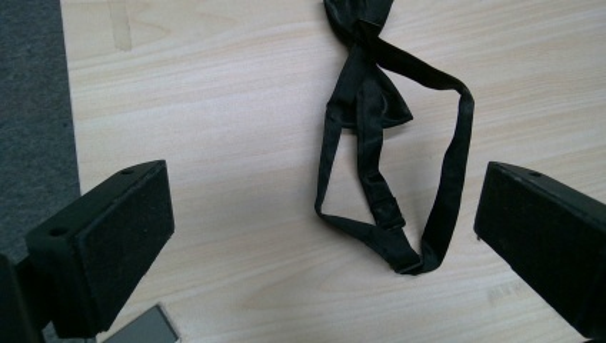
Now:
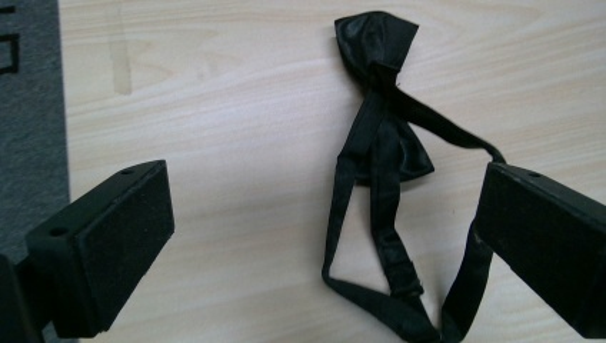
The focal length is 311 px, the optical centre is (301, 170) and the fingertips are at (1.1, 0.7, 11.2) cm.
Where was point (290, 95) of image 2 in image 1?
[282, 53]
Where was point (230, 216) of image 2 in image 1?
[229, 161]
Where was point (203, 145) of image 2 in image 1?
[202, 97]
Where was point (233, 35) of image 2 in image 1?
out of view
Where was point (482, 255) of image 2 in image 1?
[454, 186]
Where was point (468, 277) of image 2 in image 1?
[442, 208]
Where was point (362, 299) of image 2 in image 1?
[352, 230]
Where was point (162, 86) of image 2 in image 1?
[160, 43]
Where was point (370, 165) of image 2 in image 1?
[355, 114]
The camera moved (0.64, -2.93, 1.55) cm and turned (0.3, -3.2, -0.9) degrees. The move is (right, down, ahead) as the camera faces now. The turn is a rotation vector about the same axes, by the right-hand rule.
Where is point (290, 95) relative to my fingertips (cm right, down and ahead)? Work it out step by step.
Match in image 1: (282, 53)
Lens distortion: small
Without the rotation = (282, 53) rotated by (-0.3, 3.2, 0.9) degrees = (301, 55)
Shift in y = 55 - 95 = -40 px
Pixels from centre = 55 - 170 = -115 px
Depth = (focal length × move down - pixels from centre × move ahead) / shift = (311 × (-2.93) - (-115) × 1.55) / (-40) = (-911.23 - (-178.25)) / (-40) = -732.98 / (-40) = 18.3 cm
Right of the camera = (x - centre x) × depth / focal length = (290 - 301) × 18.3 / 311 = -0.6 cm
Down from the camera = (y - centre y) × depth / focal length = (95 - 170) × 18.3 / 311 = -4.4 cm
Offset = (right, down, depth) - fingertips = (-0.6, -4.4, 18.3) - (1.1, 0.7, 11.2) = (-1.7, -5.1, 7.1) cm
If I closed now, would that point be between the fingertips? no
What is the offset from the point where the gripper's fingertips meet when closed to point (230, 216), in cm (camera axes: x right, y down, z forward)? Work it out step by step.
Match in image 1: (229, 161)
Lens distortion: small
Without the rotation = (229, 161) rotated by (-0.3, 3.2, 0.9) degrees = (247, 162)
Shift in y = 162 - 216 = -54 px
Pixels from centre = 162 - 170 = -8 px
Depth = (focal length × move down - pixels from centre × move ahead) / shift = (311 × (-2.93) - (-8) × 1.55) / (-54) = (-911.23 - (-12.4)) / (-54) = -898.83 / (-54) = 16.6 cm
Right of the camera = (x - centre x) × depth / focal length = (230 - 301) × 16.6 / 311 = -3.8 cm
Down from the camera = (y - centre y) × depth / focal length = (216 - 170) × 16.6 / 311 = 2.5 cm
Offset = (right, down, depth) - fingertips = (-3.8, 2.5, 16.6) - (1.1, 0.7, 11.2) = (-4.9, 1.8, 5.4) cm
If I closed now, would that point be between the fingertips? no
